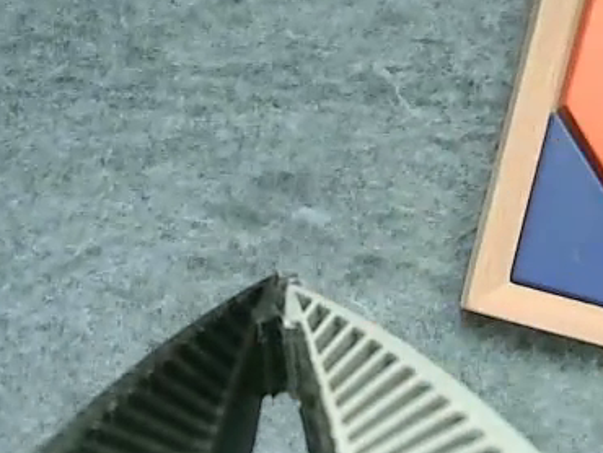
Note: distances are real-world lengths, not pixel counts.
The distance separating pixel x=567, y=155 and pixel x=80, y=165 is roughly 13 cm.
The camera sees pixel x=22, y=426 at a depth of 20 cm.
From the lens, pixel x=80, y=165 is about 21 cm away.
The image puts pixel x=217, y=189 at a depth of 20 cm.
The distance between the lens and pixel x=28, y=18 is 21 cm.
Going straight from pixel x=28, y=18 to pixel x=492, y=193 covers 14 cm.
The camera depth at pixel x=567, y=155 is 20 cm.
